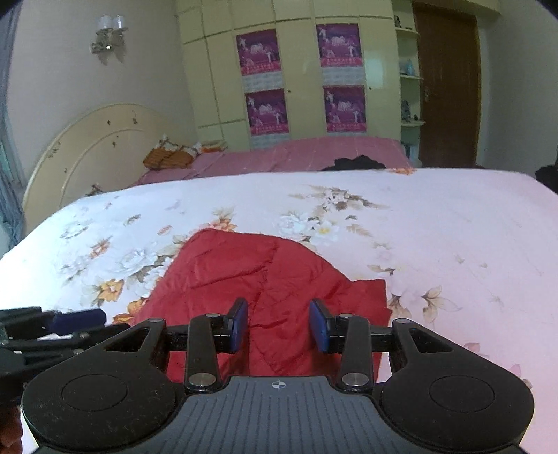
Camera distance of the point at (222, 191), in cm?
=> 63.9 cm
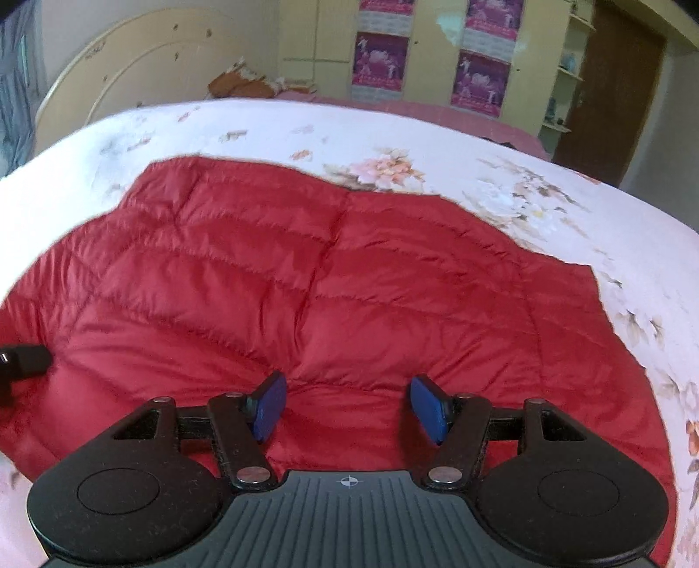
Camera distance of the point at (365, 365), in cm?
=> 17.3 cm
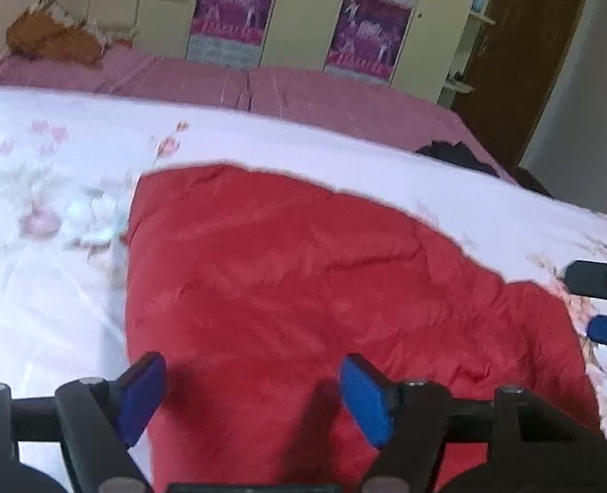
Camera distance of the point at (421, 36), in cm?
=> 223.8 cm
